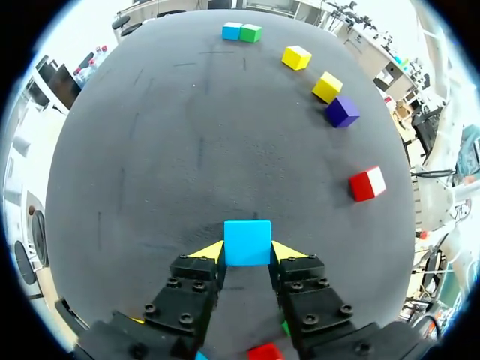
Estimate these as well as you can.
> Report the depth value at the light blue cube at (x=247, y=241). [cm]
approx. 9.7 cm
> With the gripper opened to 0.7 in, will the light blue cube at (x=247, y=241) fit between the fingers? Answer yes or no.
no
